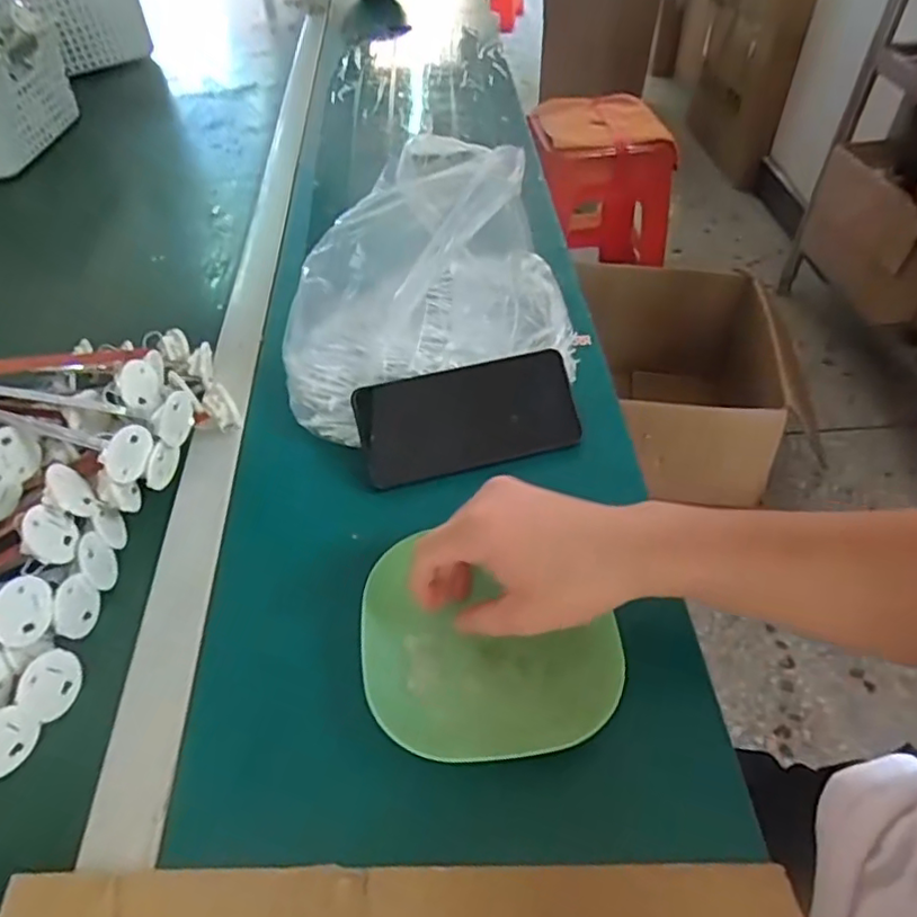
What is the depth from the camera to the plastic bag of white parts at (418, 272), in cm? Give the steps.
Edge pixels: (283, 366), (558, 284)
Real size parallel to the image plane ≈ 23.6 cm
Size in the image = √((558 - 283)² + (366 - 284)²) = 287 px
Focal length ≈ 660 px
Depth = focal length · real size / size in the image = 660 · 23.6 / 287 = 54.3 cm
